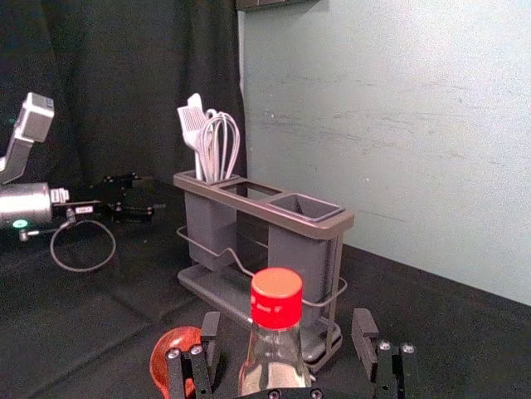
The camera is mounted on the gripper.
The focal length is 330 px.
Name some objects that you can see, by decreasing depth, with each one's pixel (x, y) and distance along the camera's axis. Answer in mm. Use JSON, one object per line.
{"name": "gray utensil holder", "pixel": [211, 224], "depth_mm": 405}
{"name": "white spatula", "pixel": [192, 119], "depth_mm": 397}
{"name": "gray utensil holder", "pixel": [314, 259], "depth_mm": 307}
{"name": "glass bottle", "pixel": [274, 359], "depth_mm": 182}

